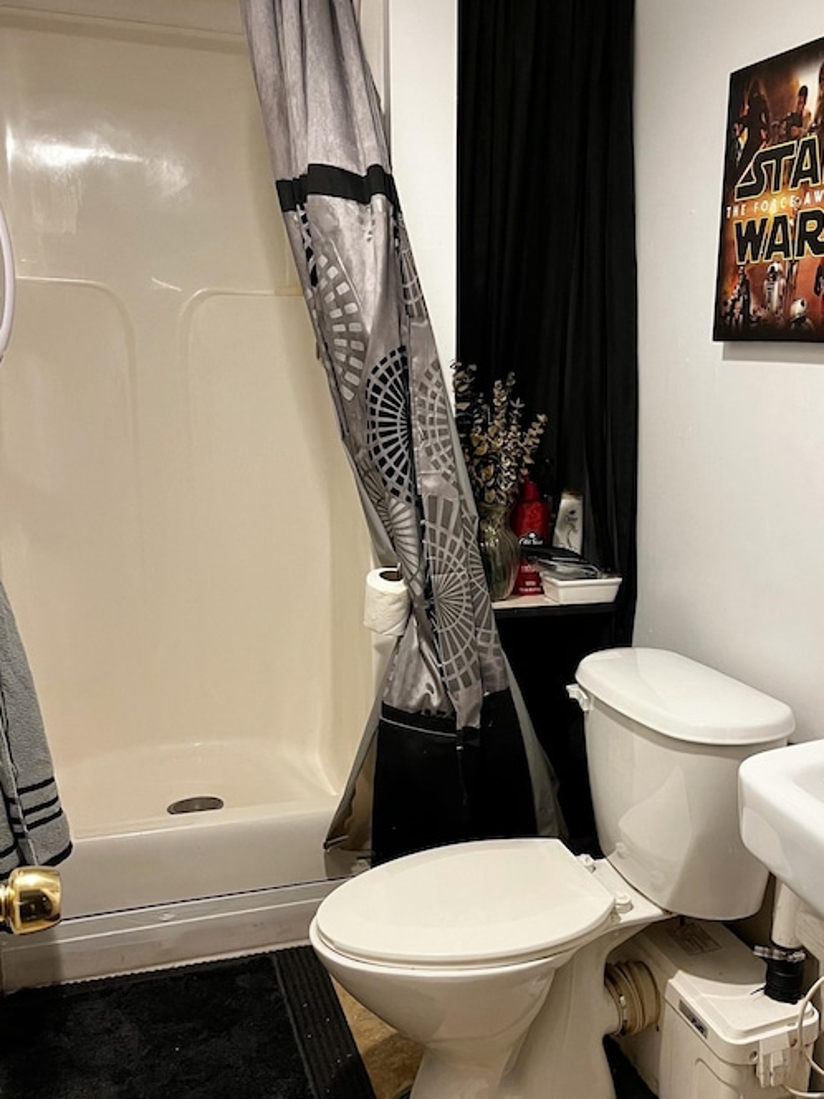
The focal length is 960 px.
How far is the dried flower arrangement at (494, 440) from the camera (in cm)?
207.6
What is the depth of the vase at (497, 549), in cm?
206.1
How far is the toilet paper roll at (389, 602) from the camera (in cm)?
190.2
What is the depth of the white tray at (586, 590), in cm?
209.2
